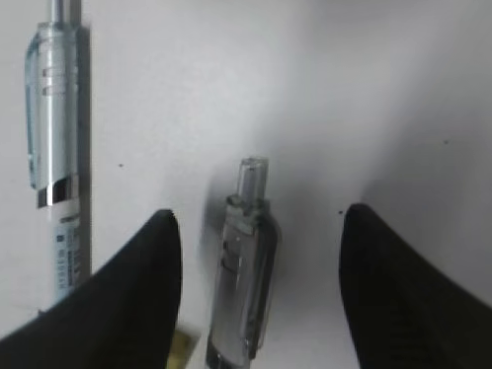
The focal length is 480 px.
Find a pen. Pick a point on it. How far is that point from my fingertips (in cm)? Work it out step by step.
Where the fingertips would meet: pixel (260, 247), depth: about 12.1 cm
Pen: pixel (241, 272), depth: about 12.6 cm
Ahead = object depth - fingertip depth = 12.6 - 12.1 = 0.5 cm
Right of the fingertips: about -0.5 cm
Down from the fingertips: about 0.8 cm
Total distance = sqrt(ahead^2 + right^2 + down^2) = sqrt(0.5^2 + (-0.5)^2 + 0.8^2) = 1.1 cm
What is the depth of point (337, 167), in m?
0.126
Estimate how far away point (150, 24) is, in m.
0.125
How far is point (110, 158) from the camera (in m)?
0.132
